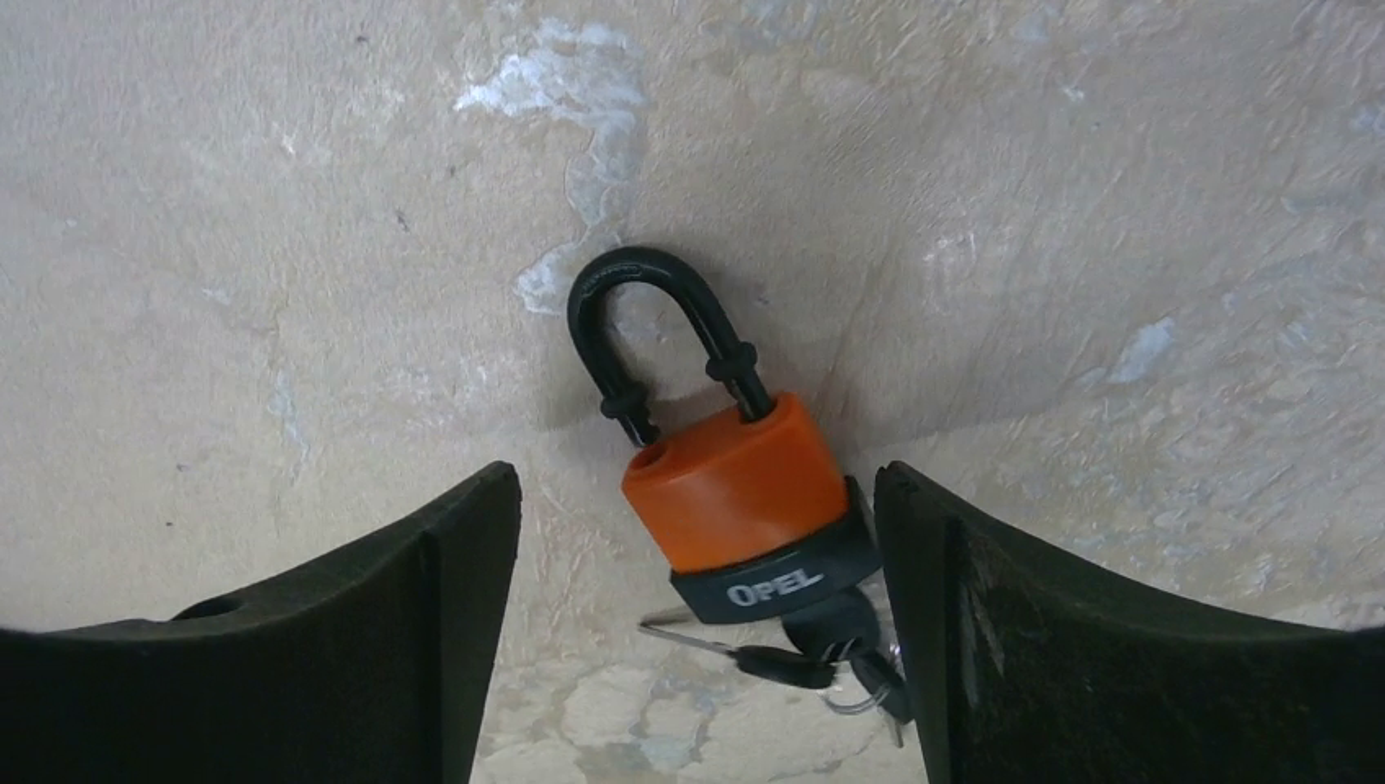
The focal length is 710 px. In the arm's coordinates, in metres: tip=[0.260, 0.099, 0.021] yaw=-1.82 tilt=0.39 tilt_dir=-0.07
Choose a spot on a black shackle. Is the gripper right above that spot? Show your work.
Black shackle: at (627, 265)
Where the gripper would land: (697, 475)
Error right in the image: about -0.014 m
Error up in the image: about 0.043 m
Image right, in the arm's axes = (cos(yaw), sin(yaw)) = (cos(-1.82), sin(-1.82)) = (-0.247, -0.969)
Image up, in the arm's axes = (-sin(yaw), cos(yaw)) = (0.969, -0.247)
Move = error right * image right + error up * image up = -0.014 * (-0.247, -0.969) + 0.043 * (0.969, -0.247) = (0.045, 0.003) m
Target = tip + move = (0.260, 0.099) + (0.045, 0.003) = (0.305, 0.102) m
Length of the move = sqrt(0.045^2 + 0.003^2) = 0.045 m
Lined up (within 0.02 m)? 0.045 >= 0.02, so no
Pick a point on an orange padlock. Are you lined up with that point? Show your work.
Orange padlock: at (742, 497)
Where the gripper would land: (697, 475)
Error right in the image: about 0.010 m
Error up in the image: about -0.002 m
Image right, in the arm's axes = (cos(yaw), sin(yaw)) = (cos(-1.82), sin(-1.82)) = (-0.247, -0.969)
Image up, in the arm's axes = (-sin(yaw), cos(yaw)) = (0.969, -0.247)
Move = error right * image right + error up * image up = 0.010 * (-0.247, -0.969) + (-0.002) * (0.969, -0.247) = (-0.004, -0.009) m
Target = tip + move = (0.260, 0.099) + (-0.004, -0.009) = (0.256, 0.090) m
Length of the move = sqrt((-0.004)^2 + (-0.009)^2) = 0.010 m
Lined up (within 0.02 m)? 0.010 < 0.02, so yes
